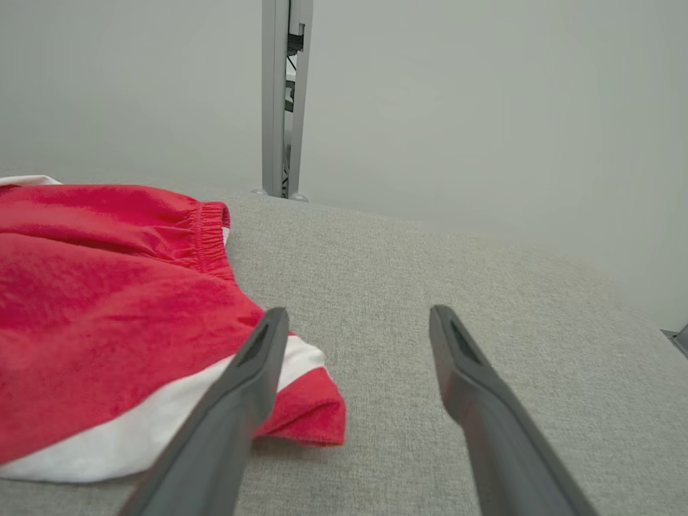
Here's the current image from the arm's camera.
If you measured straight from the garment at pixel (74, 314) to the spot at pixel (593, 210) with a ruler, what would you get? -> Approx. 77.6 centimeters.
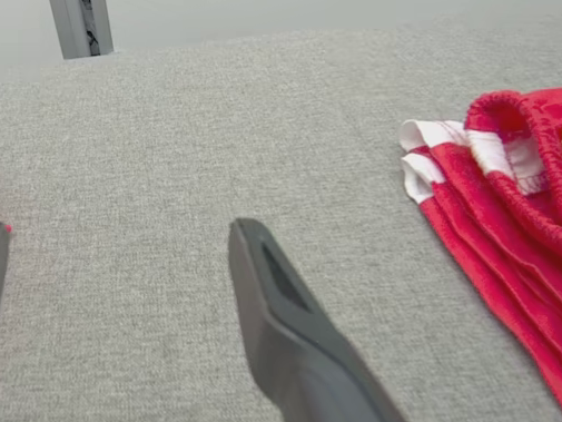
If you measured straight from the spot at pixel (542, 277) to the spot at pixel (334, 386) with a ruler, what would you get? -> Approx. 14.1 centimeters.
